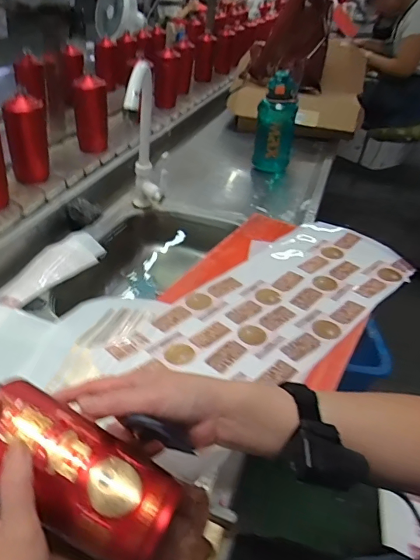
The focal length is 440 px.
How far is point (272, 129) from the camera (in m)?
1.041
